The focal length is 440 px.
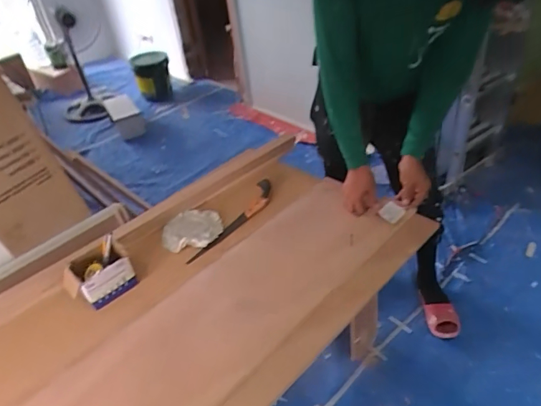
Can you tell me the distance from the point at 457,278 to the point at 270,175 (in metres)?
0.97

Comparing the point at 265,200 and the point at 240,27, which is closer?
the point at 265,200

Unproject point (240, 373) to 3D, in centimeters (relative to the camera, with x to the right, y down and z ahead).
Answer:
(-6.1, 35.4, 91.0)

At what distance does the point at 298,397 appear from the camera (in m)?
1.51

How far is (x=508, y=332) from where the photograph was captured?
1.65 metres

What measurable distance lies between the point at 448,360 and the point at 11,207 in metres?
1.51

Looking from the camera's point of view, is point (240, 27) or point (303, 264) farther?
point (240, 27)

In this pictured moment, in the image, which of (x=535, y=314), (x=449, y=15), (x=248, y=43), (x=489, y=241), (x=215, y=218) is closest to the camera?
(x=449, y=15)

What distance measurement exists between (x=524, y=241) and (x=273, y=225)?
1407 mm

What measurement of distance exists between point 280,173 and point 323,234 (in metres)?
0.34

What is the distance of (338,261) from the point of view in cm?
108.0

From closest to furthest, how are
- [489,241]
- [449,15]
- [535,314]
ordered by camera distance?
[449,15], [535,314], [489,241]

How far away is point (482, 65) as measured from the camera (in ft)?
6.71

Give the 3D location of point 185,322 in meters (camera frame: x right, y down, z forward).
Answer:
(-0.198, 0.280, 1.026)

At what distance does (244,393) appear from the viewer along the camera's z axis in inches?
34.52

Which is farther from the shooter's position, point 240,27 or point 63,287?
point 240,27

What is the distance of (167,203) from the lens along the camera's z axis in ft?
4.61

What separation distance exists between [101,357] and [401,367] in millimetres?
1040

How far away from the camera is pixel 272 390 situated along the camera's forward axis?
34.70 inches

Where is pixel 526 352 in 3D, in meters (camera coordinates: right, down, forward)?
(0.913, 0.535, 1.571)

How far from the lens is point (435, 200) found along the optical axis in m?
1.61

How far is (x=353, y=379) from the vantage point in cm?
153.2

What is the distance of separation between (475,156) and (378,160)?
61.6 cm
